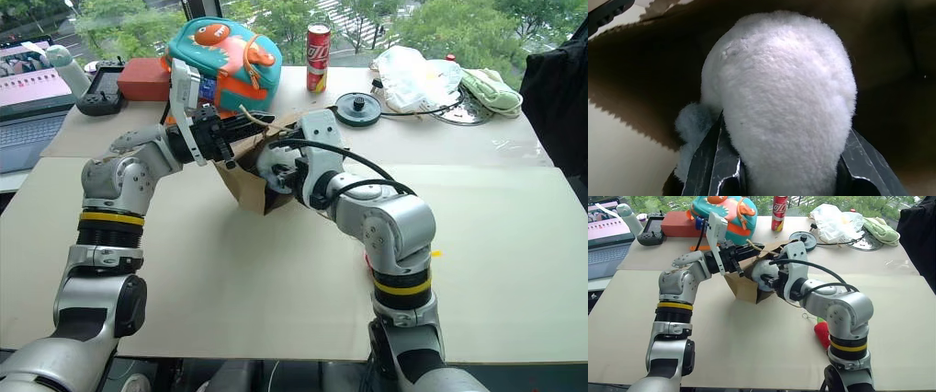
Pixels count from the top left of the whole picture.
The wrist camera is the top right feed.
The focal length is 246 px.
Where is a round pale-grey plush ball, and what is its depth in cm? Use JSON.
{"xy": [781, 106], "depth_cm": 6.0}
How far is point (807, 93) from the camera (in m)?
0.06
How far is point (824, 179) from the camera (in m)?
0.06
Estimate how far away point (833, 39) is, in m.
0.07
